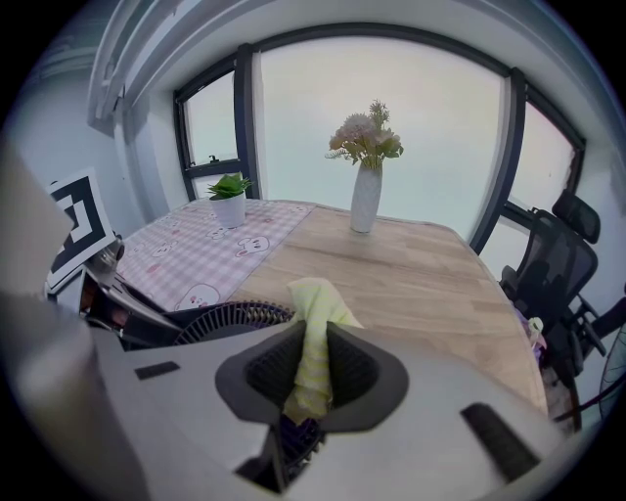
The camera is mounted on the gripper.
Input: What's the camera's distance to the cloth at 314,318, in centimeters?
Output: Approximately 10.5 centimeters.
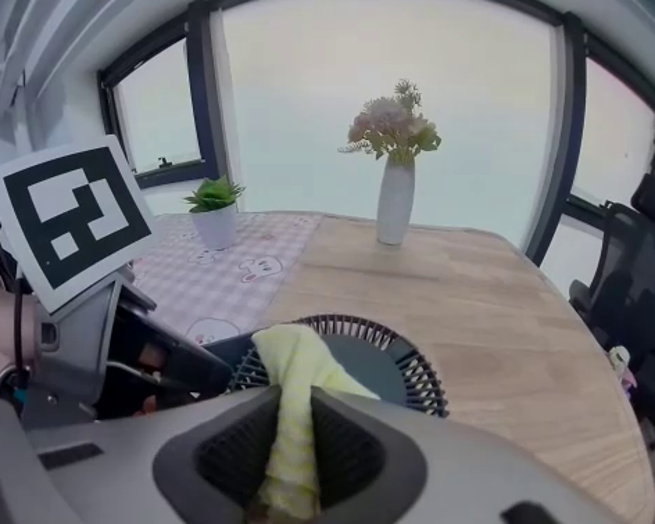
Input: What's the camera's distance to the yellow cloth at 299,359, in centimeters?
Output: Approximately 9.9 centimeters.
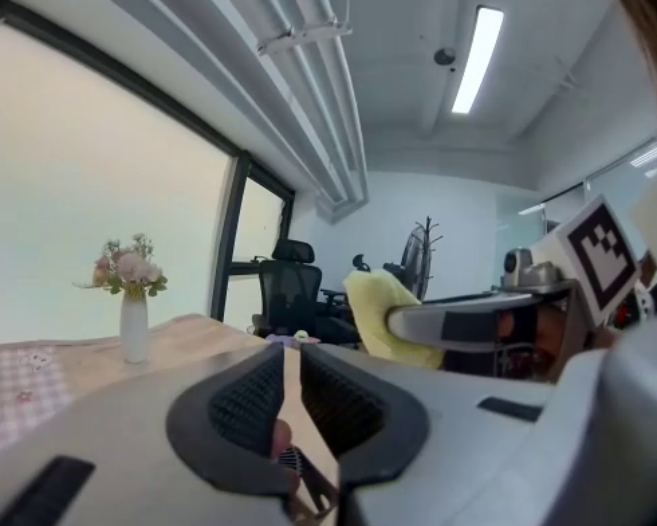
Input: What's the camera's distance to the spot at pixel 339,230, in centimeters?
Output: Approximately 308.0 centimeters.
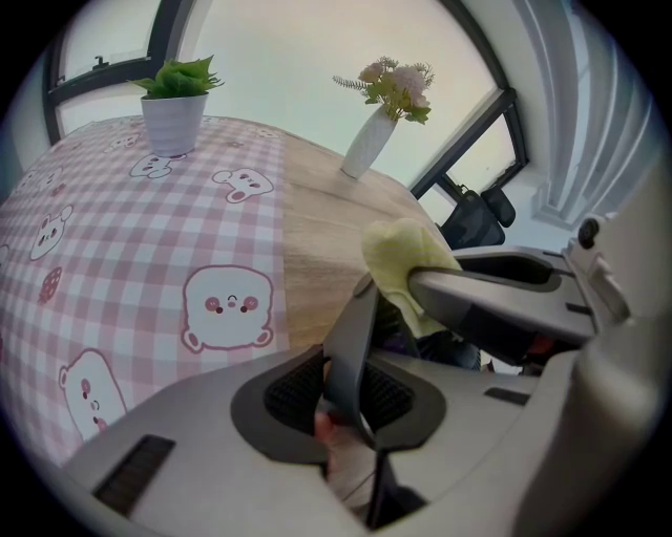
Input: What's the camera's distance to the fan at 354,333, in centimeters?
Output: Approximately 10.3 centimeters.
